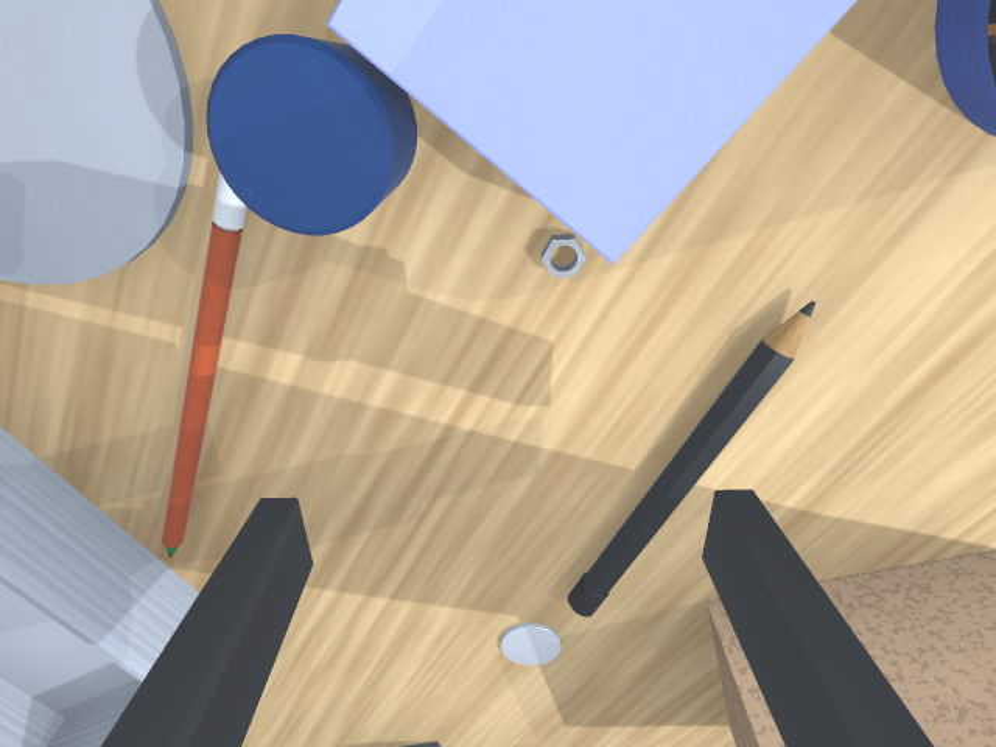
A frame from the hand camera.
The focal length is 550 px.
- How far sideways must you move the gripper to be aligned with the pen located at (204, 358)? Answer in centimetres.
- Looks like 8.3 centimetres to the left.
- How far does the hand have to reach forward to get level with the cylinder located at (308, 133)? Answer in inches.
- Around 0.6 inches to go.
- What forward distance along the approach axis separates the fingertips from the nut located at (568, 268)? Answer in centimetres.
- That'd be 4.4 centimetres.
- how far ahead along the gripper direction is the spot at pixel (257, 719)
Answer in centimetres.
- 5.7 centimetres ahead.
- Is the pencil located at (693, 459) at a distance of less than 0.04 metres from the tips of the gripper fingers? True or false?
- false
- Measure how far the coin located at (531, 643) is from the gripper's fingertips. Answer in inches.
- Around 4.6 inches, I'd say.
